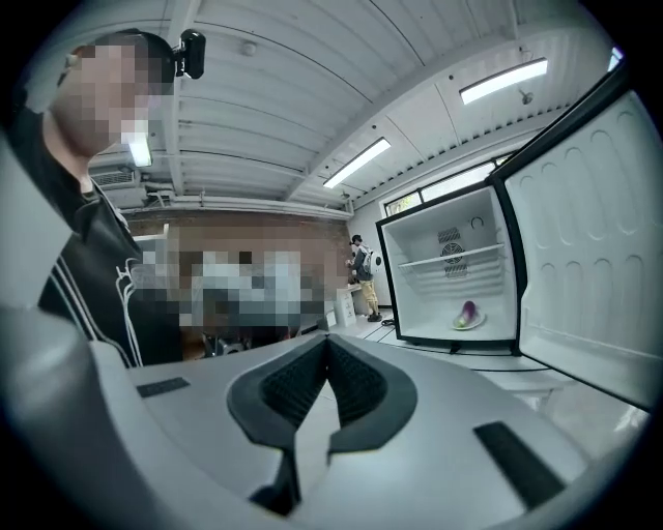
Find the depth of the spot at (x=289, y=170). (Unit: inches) Around 91.3 inches.
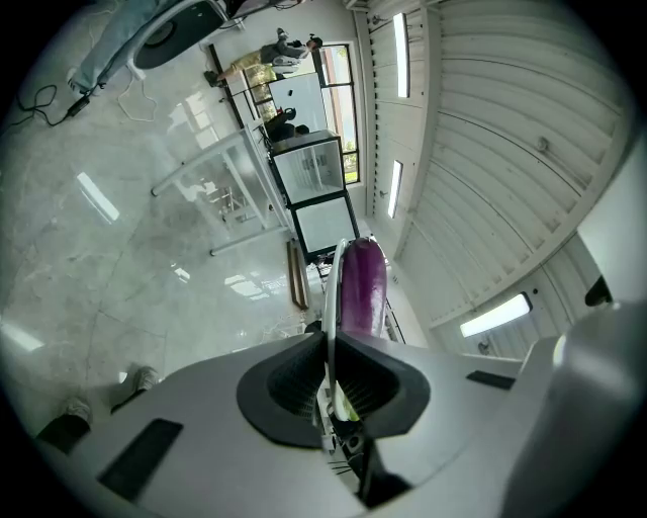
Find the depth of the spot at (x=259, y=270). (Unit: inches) Around 83.0 inches.
